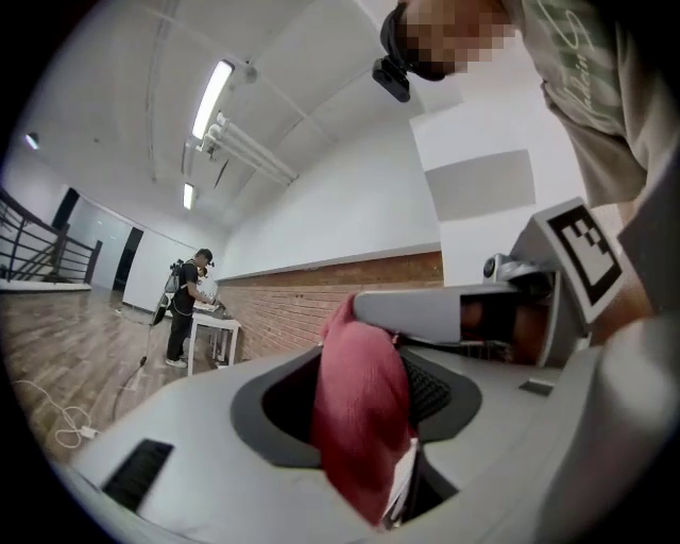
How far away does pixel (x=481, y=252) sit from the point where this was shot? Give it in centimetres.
Approximately 47.2 centimetres.
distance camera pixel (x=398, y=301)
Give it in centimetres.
It's 8.1 centimetres away.
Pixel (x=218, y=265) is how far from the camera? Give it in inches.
136.9 inches, roughly.
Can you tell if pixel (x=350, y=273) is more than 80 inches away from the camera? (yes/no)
No
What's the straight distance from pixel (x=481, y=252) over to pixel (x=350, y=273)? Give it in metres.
It comes to 0.745 metres.
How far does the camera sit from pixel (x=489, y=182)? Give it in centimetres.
It's about 43.4 centimetres away.
